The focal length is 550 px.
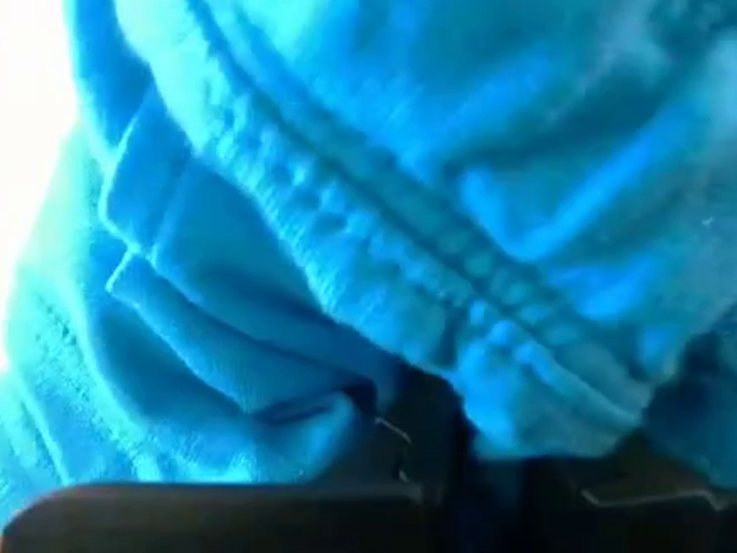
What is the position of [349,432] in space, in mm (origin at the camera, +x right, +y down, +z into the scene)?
(-3, 24, 83)

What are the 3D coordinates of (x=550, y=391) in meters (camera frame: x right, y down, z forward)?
(0.023, 0.014, 0.066)

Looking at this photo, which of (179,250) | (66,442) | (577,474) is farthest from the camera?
(66,442)

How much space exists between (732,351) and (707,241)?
0.090ft

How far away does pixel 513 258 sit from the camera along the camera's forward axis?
2.68 inches

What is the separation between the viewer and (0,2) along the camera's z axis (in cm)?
12.1

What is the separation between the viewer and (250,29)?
0.07m

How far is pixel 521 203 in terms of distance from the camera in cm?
6.7

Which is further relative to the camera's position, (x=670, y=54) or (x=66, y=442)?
(x=66, y=442)

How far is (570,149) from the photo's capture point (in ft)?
0.22

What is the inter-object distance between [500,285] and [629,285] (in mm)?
16

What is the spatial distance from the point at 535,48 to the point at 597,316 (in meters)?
0.03

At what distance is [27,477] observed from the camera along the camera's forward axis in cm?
11.3

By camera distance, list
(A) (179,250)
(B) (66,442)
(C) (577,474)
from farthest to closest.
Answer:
(B) (66,442) → (A) (179,250) → (C) (577,474)

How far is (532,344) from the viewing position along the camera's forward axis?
0.07 m

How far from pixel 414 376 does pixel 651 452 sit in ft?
0.11

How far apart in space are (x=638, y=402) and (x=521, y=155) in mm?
35

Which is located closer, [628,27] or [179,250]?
[628,27]

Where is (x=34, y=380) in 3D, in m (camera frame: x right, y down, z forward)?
(-0.060, 0.019, 0.104)

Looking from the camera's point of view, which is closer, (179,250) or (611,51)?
(611,51)

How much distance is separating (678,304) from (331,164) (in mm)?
48

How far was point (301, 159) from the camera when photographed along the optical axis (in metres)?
0.07

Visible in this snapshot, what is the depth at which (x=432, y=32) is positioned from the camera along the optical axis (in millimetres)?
63
